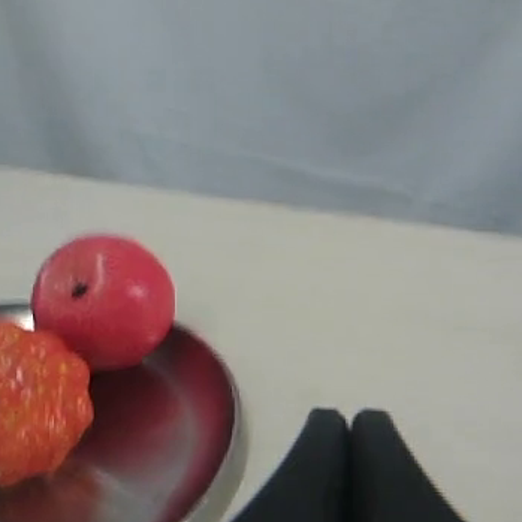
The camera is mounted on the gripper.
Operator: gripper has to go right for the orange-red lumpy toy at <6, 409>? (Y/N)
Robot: N
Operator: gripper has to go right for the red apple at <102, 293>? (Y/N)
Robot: N
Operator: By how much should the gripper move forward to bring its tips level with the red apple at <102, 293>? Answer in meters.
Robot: 0.313 meters
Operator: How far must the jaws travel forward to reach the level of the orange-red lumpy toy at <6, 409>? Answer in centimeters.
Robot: 22.6 centimeters
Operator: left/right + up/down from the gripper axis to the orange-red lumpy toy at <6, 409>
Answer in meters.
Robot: left: 0.162 meters, down: 0.118 meters
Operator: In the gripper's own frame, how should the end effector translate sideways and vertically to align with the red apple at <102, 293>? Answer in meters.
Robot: left: 0.136 meters, down: 0.091 meters
